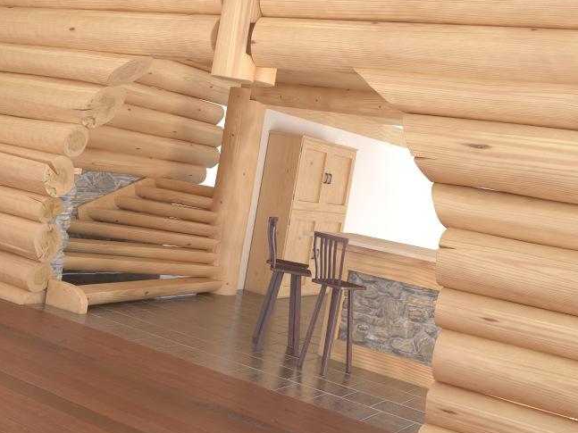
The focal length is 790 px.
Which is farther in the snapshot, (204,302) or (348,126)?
(348,126)

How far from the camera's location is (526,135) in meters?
5.73

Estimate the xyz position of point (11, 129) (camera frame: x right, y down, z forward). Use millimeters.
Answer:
(-3102, -976, 8693)

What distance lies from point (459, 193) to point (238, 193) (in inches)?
213

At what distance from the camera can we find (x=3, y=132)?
8.76 meters

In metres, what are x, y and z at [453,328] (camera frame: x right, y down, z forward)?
(1.23, 0.84, 6.03)

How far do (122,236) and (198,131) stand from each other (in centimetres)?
248

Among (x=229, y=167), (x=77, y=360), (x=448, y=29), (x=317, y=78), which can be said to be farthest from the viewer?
(x=229, y=167)

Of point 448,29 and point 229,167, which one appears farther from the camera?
point 229,167

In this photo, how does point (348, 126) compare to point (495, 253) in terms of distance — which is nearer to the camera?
point (495, 253)

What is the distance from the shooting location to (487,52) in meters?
5.89

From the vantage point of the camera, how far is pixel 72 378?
6.09 meters

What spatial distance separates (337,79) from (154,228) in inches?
135

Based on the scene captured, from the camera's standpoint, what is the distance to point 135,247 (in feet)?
33.5

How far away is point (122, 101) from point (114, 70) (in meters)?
0.67

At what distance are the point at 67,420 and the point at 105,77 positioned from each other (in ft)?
12.8

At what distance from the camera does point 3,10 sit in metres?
8.79

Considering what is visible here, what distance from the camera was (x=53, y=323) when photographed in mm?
7727

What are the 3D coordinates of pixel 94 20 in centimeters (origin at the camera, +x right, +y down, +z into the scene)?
(-200, -201, 798)

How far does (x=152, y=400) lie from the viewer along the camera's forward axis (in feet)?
19.4

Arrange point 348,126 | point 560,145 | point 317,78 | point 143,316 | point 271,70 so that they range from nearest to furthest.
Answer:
point 560,145, point 271,70, point 143,316, point 317,78, point 348,126

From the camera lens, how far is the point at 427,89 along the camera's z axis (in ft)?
20.2

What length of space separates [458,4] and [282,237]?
19.8 feet
